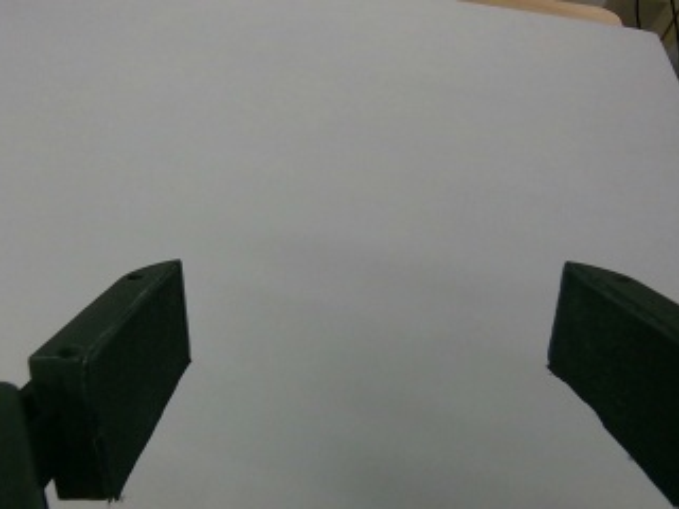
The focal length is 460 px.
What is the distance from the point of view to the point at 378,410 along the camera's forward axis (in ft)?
0.497

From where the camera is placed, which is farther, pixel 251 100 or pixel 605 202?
pixel 251 100

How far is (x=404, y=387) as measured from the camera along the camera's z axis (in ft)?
0.518

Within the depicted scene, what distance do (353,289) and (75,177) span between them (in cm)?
14.5

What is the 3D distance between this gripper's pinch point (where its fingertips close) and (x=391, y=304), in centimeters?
7.0

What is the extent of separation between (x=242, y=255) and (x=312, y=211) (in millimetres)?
40

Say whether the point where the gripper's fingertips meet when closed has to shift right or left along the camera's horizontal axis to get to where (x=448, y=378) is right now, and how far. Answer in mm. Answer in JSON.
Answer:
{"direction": "right", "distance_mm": 32}

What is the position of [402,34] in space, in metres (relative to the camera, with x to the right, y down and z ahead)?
(0.046, -0.163, 0.341)

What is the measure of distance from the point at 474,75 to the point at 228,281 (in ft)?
0.735

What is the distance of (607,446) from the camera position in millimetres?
149

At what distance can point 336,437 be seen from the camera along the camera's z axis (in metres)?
0.145

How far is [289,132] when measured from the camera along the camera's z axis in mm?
251

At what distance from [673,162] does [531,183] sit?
0.091 meters

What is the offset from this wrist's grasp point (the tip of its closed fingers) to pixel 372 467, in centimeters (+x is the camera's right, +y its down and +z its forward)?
(0.4, 5.8, 2.7)

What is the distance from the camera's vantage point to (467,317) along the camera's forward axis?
0.179m

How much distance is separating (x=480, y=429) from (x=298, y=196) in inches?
4.96

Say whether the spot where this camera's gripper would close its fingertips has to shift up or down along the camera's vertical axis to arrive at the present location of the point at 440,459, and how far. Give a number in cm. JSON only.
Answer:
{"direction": "down", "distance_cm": 5.7}

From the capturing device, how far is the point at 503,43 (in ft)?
1.122

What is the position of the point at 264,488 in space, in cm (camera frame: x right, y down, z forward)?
(-2.2, 6.8, 13.3)

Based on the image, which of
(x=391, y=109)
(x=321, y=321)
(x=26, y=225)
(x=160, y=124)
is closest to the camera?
(x=321, y=321)

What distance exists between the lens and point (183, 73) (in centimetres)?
28.6

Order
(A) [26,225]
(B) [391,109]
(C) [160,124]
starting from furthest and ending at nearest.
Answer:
(B) [391,109]
(C) [160,124]
(A) [26,225]

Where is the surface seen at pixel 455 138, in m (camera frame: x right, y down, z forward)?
(0.064, -0.064, 0.257)

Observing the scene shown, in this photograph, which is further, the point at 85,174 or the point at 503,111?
the point at 503,111

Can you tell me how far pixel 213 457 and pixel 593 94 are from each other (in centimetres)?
30.6

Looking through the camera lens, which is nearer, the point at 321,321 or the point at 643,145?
the point at 321,321

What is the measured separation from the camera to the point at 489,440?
0.486 ft
